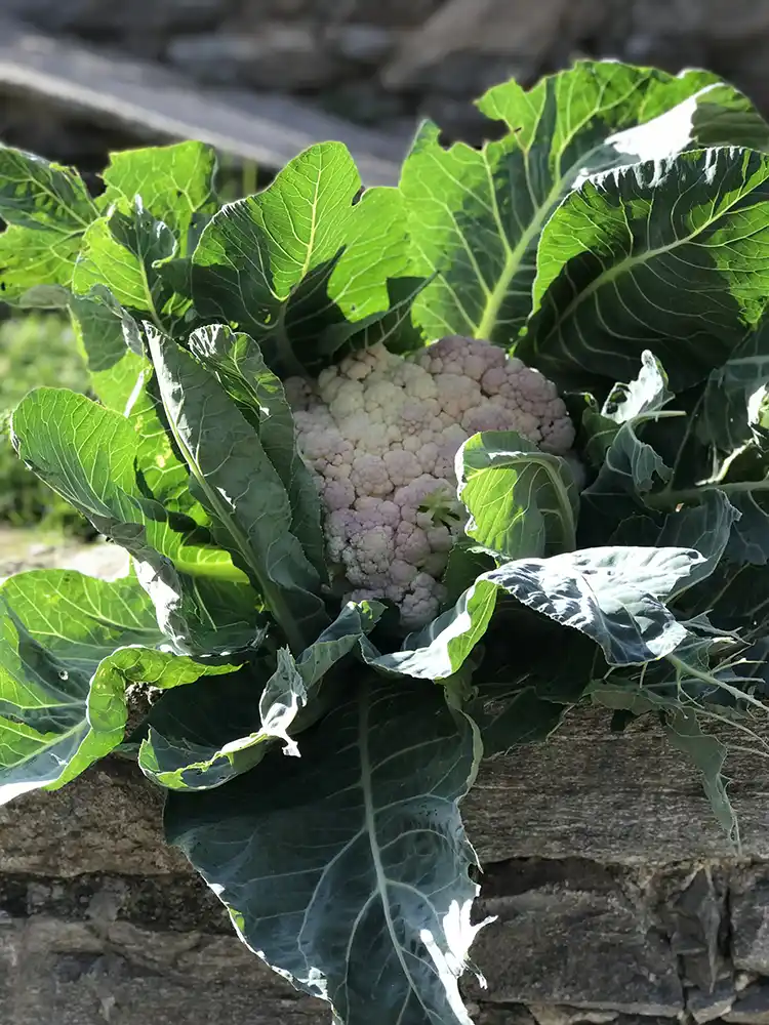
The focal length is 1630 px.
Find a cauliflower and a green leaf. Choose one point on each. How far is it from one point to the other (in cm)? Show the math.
Cauliflower: at (410, 455), depth ≈ 103.6 cm
Green leaf: at (240, 491), depth ≈ 93.6 cm
Gap across the image ≈ 10.2 cm
Depth gap = 103.6 − 93.6 = 10.0 cm
Total distance = √(gap across the image² + depth gap²) = √(10.2² + 10.0²) = 14.3 cm
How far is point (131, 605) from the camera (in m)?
1.028
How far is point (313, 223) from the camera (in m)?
0.975
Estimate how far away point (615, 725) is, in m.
0.977
